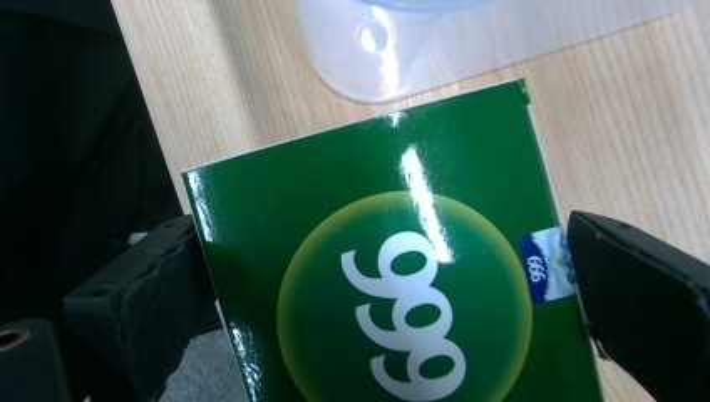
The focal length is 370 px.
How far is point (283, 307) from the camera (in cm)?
8.0
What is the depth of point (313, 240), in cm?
7.9
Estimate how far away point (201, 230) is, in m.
0.073
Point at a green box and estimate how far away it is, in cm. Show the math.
Pixel: (392, 278)
Endpoints: (226, 324), (564, 238)
Apparent span = sqrt((564 - 226)**2 + (324 - 238)**2) = 349 px
Actual span ~ 7.5 cm
Depth = focal length * actual span / apparent span = 370 * 7.5 / 349 = 8.0 cm
